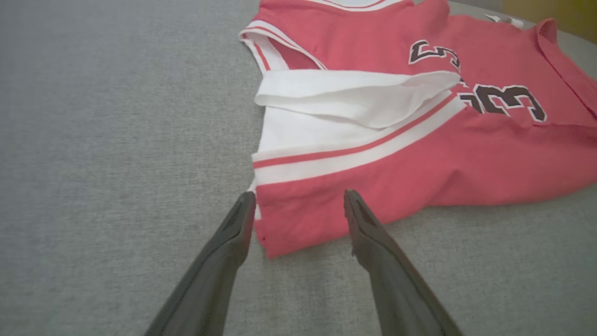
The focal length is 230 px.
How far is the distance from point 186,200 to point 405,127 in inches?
5.56

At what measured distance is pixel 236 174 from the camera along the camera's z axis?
13.6 cm

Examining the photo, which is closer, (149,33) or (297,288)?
(297,288)

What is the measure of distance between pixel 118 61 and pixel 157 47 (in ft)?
0.098

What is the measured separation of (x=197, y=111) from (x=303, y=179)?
0.088 metres

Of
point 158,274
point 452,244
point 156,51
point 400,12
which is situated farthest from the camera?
point 400,12

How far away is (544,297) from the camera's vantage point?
0.142 m

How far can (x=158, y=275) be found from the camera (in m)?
0.111

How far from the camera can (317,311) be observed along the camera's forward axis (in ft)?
0.384

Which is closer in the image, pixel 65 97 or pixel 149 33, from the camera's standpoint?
pixel 65 97

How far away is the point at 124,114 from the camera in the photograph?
0.143 meters

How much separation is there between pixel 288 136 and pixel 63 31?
0.217 metres

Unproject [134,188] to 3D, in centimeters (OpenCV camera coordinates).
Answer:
(-9.1, 0.6, 12.5)

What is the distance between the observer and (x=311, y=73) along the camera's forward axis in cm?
15.4

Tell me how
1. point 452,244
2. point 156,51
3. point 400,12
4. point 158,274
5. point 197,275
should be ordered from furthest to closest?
1. point 400,12
2. point 156,51
3. point 452,244
4. point 158,274
5. point 197,275

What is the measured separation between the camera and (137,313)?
0.342 feet

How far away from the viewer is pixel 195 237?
0.393 feet

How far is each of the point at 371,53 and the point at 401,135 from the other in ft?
0.323

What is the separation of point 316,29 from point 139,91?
0.154m

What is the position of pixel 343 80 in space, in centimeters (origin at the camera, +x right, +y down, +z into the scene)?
(2.9, -6.3, 14.7)

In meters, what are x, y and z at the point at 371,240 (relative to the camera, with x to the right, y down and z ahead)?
(0.025, 0.021, 0.077)

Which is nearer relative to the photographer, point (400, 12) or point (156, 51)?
point (156, 51)

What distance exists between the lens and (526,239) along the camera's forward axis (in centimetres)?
15.2
